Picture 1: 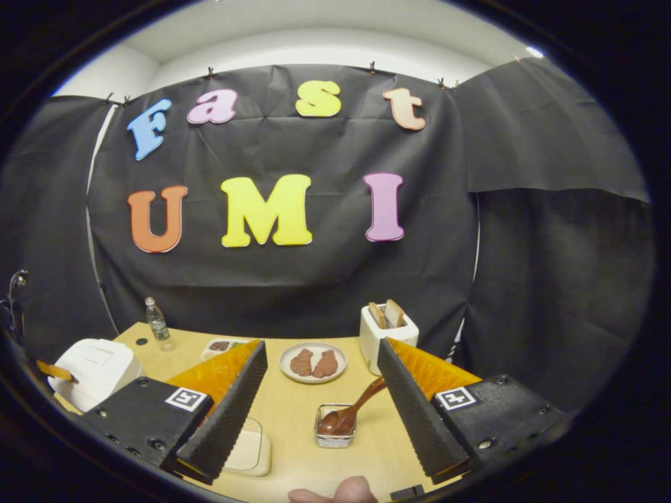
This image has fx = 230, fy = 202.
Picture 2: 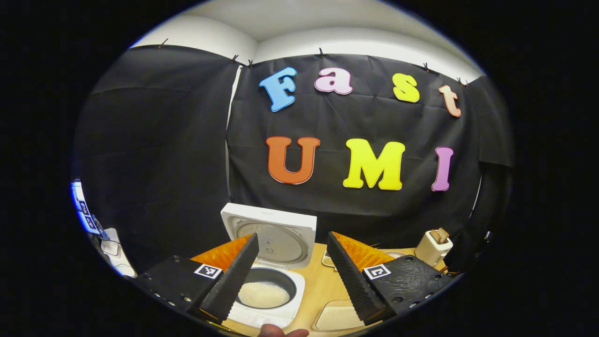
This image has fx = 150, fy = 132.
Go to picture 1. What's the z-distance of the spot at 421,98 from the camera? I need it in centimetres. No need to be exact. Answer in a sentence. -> The camera sees the spot at 421,98 at a depth of 85 cm.
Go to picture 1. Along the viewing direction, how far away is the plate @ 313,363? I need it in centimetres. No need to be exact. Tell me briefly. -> The plate @ 313,363 appears at a camera distance of 58 cm.
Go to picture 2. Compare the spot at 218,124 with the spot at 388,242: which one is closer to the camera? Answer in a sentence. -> Between the spot at 218,124 and the spot at 388,242, the one that comes first in depth is the spot at 388,242.
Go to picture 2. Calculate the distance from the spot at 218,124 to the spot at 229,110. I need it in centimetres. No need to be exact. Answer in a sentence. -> The estimated distance from the spot at 229,110 to the spot at 218,124 is 16 cm.
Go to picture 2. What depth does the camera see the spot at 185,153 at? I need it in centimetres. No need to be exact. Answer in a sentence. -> The camera sees the spot at 185,153 at a depth of 65 cm.
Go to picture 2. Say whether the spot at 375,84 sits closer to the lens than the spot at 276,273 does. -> no
